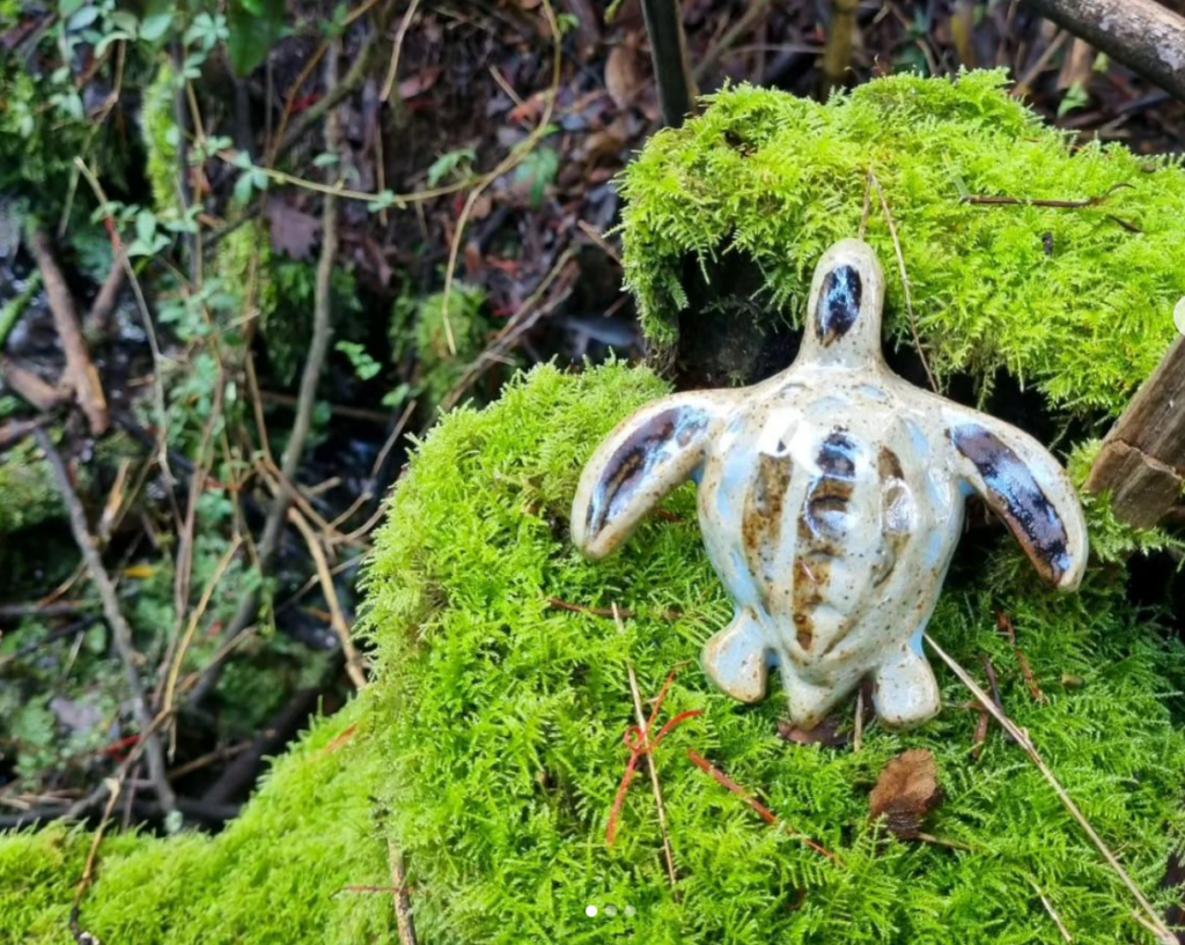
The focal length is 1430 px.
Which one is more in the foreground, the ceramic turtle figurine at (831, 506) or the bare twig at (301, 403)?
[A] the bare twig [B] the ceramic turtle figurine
B
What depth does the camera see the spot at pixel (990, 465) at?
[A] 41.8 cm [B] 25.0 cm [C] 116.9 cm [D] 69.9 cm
B
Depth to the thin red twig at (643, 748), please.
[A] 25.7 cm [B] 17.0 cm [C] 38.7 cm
A
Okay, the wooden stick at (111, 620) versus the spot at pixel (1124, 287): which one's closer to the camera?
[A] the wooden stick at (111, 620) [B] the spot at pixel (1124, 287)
B
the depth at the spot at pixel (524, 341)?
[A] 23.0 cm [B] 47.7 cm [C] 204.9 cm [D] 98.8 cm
B
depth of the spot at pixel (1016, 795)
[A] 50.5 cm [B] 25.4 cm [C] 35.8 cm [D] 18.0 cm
B
